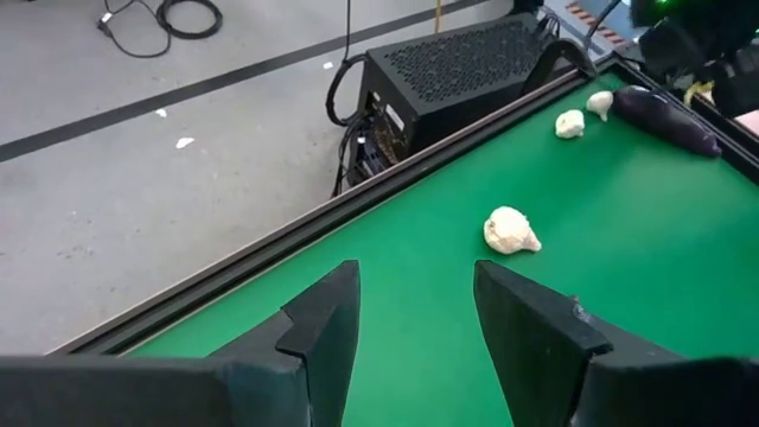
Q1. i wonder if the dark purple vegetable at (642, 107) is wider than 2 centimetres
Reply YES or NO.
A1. YES

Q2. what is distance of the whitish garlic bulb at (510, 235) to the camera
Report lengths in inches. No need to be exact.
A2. 15

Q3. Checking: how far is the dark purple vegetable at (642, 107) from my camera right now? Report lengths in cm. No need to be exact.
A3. 51

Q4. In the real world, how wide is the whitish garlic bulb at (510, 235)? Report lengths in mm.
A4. 43

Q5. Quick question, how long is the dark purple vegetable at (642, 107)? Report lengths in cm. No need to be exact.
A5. 16

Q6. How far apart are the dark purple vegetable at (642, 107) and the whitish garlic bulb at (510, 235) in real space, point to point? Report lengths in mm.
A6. 316

